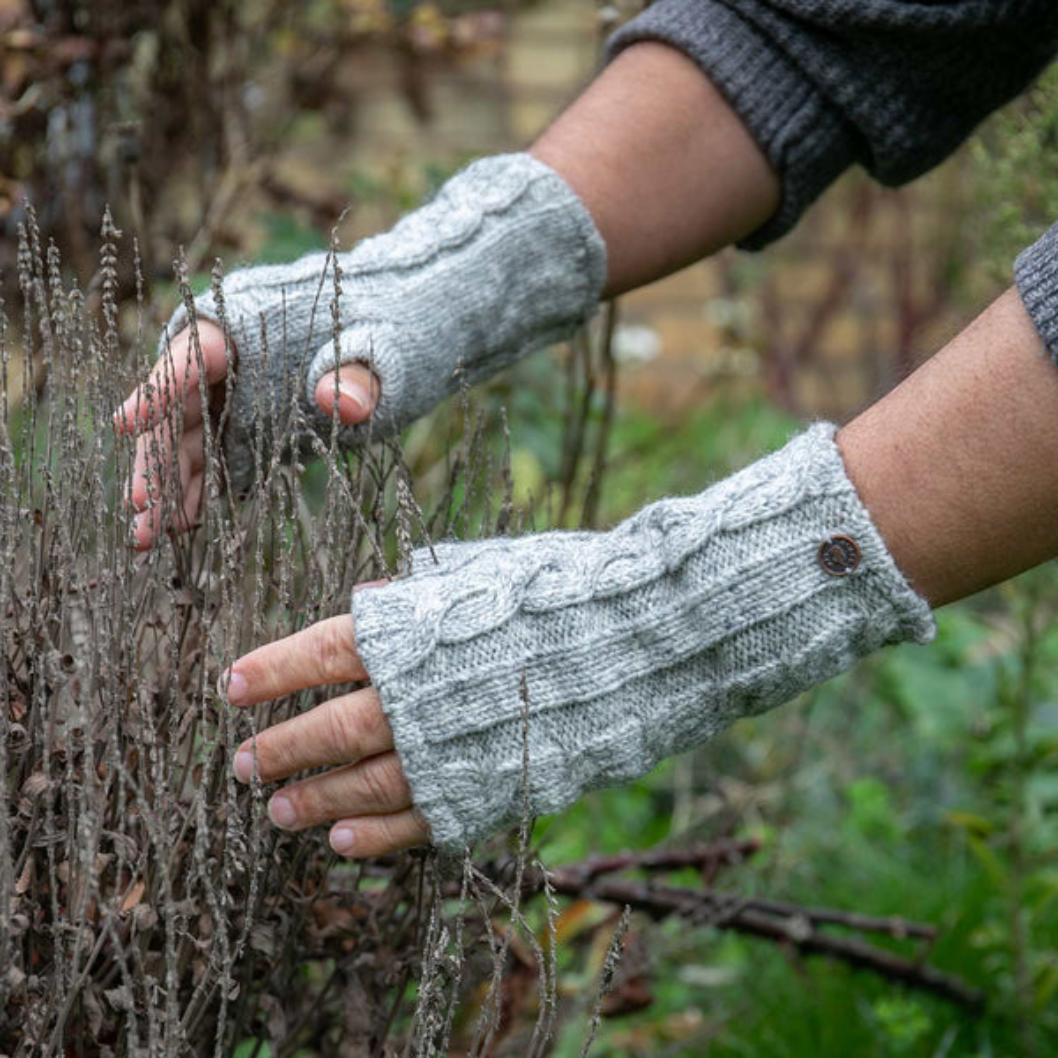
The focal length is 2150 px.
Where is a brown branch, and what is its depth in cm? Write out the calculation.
Position in the image: (746, 912)
Endpoints: (496, 866), (979, 993)
Size in the image = sqrt((979 - 496)**2 + (993 - 866)**2) = 499 px
True size ~ 21.0 cm
Depth = focal length * true size / size in the image = 2150 * 21.0 / 499 = 90.5 cm
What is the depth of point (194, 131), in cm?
122.4
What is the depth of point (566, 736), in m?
0.649
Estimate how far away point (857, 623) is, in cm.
66.4
